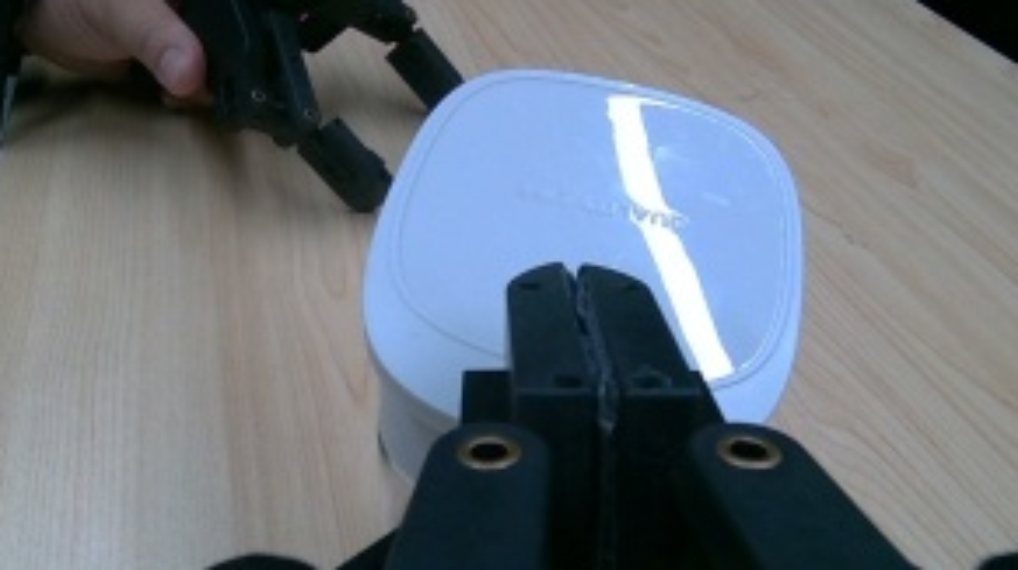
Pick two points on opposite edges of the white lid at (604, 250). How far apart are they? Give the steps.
Real size ≈ 7.5 cm
Opposite edges: (372, 250), (799, 250)
Size in pixels = 799 - 372 = 427 px
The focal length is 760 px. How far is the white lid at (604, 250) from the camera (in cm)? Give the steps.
Distance from the camera = focal length × real size / size in pixels = 760 × 7.5 / 427 = 13.3 cm
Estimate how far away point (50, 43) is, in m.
0.332
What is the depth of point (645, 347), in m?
0.087
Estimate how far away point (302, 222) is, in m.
0.313
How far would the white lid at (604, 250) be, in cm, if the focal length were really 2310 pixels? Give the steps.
Distance from the camera = focal length × real size / size in pixels = 2310 × 7.5 / 427 = 40.6 cm
